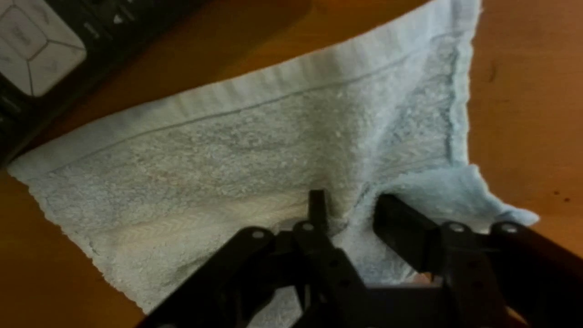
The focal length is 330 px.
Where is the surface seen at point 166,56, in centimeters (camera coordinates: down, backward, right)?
(-4.4, -13.5, -5.1)

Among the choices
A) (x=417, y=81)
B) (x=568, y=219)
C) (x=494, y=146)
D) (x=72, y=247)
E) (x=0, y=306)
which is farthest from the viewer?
(x=0, y=306)

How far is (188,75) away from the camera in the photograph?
0.139 meters

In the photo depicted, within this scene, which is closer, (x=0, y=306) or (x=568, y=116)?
(x=568, y=116)

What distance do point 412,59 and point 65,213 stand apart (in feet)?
0.605

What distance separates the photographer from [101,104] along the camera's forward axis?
147mm

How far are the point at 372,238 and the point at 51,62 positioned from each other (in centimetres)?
14.9

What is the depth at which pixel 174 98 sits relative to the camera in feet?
0.459

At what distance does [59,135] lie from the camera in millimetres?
155

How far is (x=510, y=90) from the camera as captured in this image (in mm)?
136

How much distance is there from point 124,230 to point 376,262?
13.5cm

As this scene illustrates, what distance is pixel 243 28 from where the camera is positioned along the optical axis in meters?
0.127

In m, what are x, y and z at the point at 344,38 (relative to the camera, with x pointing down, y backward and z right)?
(-0.049, -0.128, 0.020)

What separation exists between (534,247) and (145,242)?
7.02 inches

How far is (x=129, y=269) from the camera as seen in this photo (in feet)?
0.640

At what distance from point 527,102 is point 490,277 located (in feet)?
0.285

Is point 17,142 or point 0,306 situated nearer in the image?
point 17,142

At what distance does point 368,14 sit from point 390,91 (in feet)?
0.096

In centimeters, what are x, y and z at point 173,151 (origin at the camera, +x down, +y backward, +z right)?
(-0.7, -15.1, -5.4)

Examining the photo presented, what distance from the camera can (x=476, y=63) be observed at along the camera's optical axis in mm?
131

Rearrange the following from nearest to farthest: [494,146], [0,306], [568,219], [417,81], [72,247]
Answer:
[417,81], [494,146], [568,219], [72,247], [0,306]

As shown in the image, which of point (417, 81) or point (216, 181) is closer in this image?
point (417, 81)

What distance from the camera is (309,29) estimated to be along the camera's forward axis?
0.127 meters
